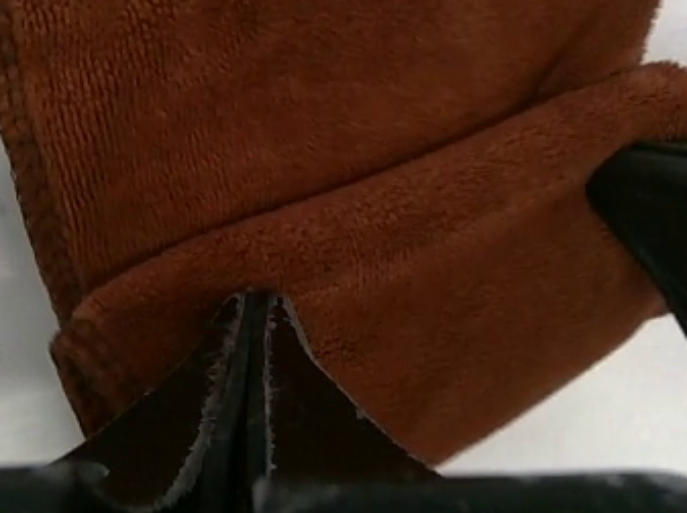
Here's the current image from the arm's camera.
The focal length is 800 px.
Say the depth of point x=86, y=125.
0.131 meters from the camera.
What depth does the camera see point x=19, y=117 at?
Point x=19, y=117 sits about 0.126 meters away.
Please estimate how far point x=19, y=117 lies from point x=62, y=1.
Straight line: 0.020 meters.
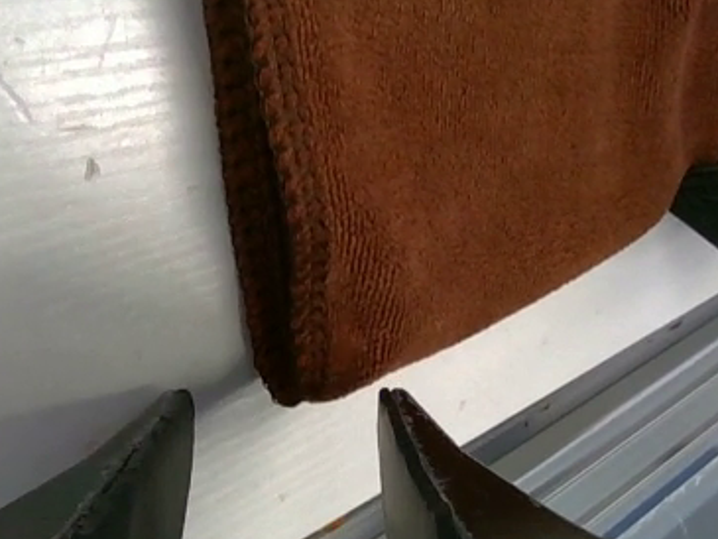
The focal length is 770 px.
Say the depth of point x=229, y=240.
0.144 meters from the camera.
What depth does the camera see point x=618, y=492 at?
Point x=618, y=492 sits about 0.293 meters away.
Please estimate how far point x=203, y=48 lies from point x=229, y=240.
Straight line: 0.036 meters.
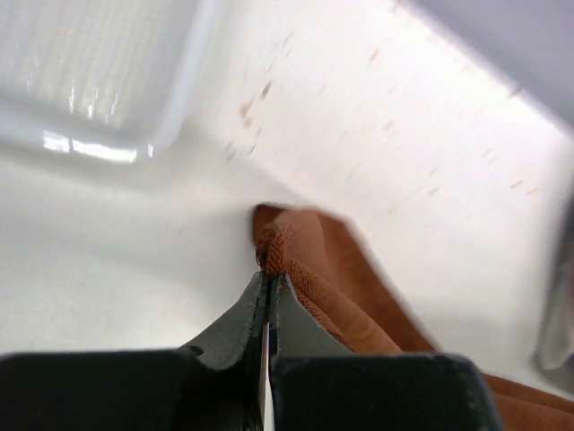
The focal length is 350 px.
Say the depth of point x=354, y=184.
0.419 meters from the camera.
What depth does the camera see point x=116, y=201 at?
Point x=116, y=201 sits about 0.324 meters away.
Please estimate how far point x=354, y=184 lies from point x=18, y=287.
Straight line: 0.348 meters.
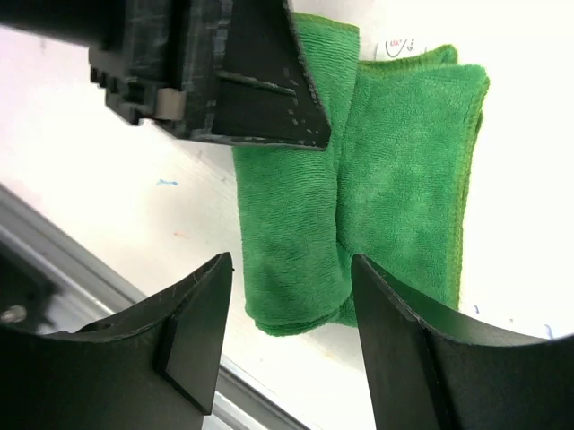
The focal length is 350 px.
Say the depth of point x=110, y=309.
0.265 meters from the camera.
What depth does the camera see point x=104, y=331 at?
Point x=104, y=331 sits about 0.070 meters away.
Please estimate how far point x=458, y=43 lies from point x=392, y=343.
Straight line: 0.182 meters.
